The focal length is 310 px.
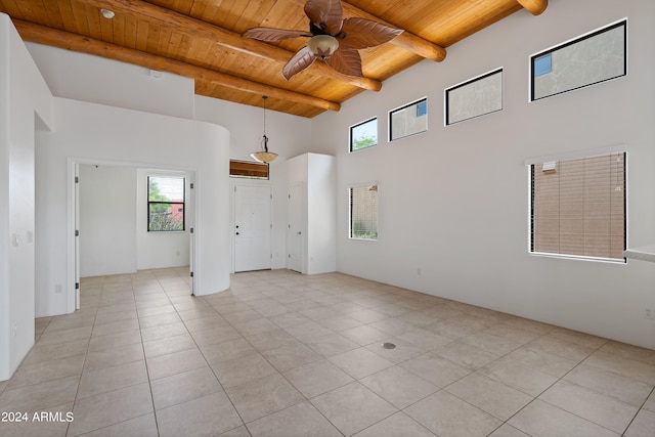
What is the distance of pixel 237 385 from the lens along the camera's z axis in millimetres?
2461

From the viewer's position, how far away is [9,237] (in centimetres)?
263

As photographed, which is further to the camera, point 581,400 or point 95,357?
point 95,357

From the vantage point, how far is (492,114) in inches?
169

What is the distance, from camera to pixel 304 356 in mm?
2967

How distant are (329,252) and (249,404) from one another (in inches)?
206

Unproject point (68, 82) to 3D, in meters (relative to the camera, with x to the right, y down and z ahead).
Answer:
(-4.04, -2.12, 4.88)

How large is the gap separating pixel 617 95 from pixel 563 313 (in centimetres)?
241

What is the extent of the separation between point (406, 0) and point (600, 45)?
2.19m

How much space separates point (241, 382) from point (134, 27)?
489 cm

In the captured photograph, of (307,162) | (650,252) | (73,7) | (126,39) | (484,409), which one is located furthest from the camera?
(307,162)

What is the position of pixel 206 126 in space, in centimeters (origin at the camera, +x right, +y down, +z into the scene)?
(-210, -159, 542)

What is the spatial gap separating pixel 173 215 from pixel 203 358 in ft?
20.5

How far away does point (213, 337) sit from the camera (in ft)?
11.3

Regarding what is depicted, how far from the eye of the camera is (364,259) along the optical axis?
659 centimetres

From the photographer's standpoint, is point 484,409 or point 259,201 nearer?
point 484,409

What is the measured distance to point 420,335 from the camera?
11.4 ft

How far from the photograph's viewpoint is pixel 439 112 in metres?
5.03

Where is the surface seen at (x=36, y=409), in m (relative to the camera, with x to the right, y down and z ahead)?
(-2.00, 1.31, 2.15)

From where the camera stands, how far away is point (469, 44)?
15.0ft

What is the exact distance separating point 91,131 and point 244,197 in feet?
11.1

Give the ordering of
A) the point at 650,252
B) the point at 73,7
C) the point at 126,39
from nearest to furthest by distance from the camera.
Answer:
the point at 650,252
the point at 73,7
the point at 126,39

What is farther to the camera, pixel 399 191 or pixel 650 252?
pixel 399 191
